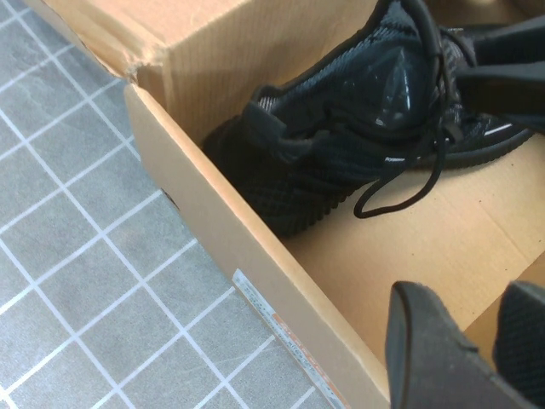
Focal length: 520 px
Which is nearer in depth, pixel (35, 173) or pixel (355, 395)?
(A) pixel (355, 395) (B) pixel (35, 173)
(A) pixel (355, 395)
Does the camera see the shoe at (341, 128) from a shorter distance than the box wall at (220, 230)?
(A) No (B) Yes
(A) No
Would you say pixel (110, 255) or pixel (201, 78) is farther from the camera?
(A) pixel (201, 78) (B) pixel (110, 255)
(B) pixel (110, 255)
